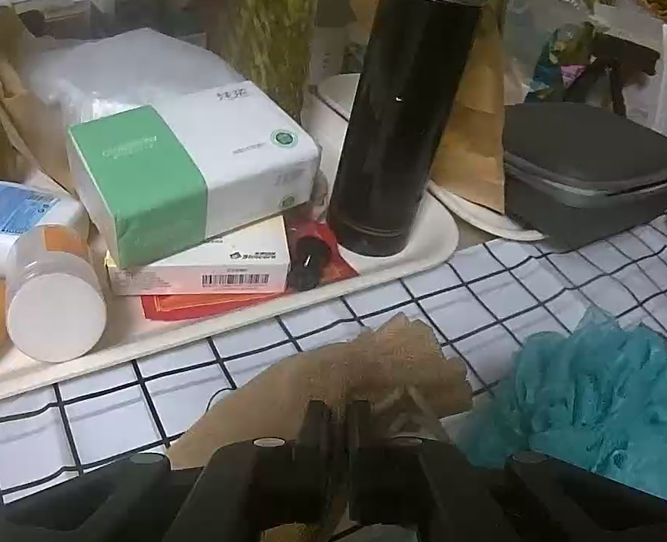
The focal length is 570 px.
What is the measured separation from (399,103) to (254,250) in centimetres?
12.5

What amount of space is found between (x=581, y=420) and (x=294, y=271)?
7.85 inches

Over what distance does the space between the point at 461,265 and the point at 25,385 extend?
1.002 ft

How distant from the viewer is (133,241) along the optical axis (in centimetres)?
28.4

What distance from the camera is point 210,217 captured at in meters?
0.310

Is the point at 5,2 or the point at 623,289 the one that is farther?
the point at 5,2

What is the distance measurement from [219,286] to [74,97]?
16.8 centimetres

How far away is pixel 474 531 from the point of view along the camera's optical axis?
0.221 ft

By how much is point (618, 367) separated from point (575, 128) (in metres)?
0.318

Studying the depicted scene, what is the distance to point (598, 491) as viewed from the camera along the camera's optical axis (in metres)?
0.077

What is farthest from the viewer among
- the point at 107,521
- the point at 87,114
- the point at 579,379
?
the point at 87,114

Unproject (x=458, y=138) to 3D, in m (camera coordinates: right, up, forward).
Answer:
(0.099, 0.106, 0.431)

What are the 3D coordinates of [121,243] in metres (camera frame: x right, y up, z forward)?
(-0.111, 0.015, 0.280)

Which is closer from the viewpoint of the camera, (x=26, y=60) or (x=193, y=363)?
(x=193, y=363)

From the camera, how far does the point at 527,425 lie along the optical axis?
0.218 meters

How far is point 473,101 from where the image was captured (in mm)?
399

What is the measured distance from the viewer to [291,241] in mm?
358

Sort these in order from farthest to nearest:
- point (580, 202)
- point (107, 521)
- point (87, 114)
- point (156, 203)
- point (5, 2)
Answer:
point (5, 2)
point (580, 202)
point (87, 114)
point (156, 203)
point (107, 521)

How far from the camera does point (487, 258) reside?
42.2cm

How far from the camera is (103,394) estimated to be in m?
0.274

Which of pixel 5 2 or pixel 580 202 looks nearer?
pixel 580 202

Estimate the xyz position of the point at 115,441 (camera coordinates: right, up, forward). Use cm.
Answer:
(-10.9, -8.4, 25.6)

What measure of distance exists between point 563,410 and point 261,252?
196 mm
